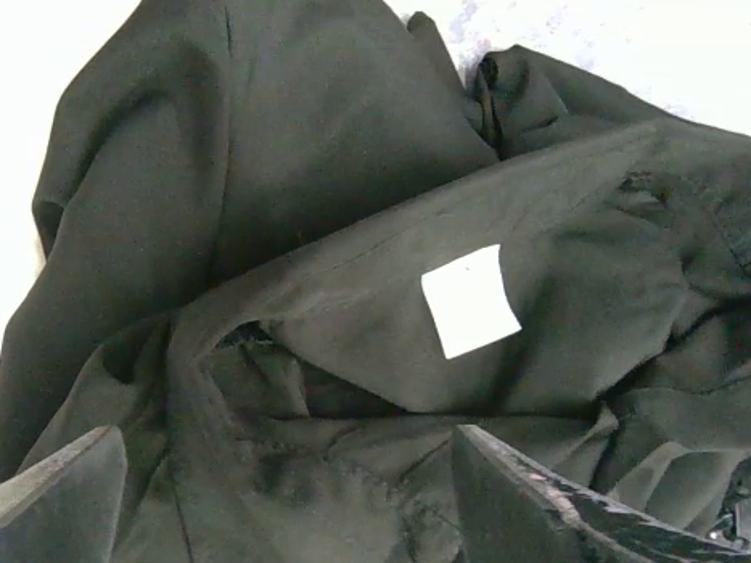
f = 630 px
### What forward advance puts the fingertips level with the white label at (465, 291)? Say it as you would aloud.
seventy-three millimetres

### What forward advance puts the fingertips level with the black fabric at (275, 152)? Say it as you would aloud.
ninety-five millimetres

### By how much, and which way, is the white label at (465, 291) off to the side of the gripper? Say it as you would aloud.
right by sixty-one millimetres

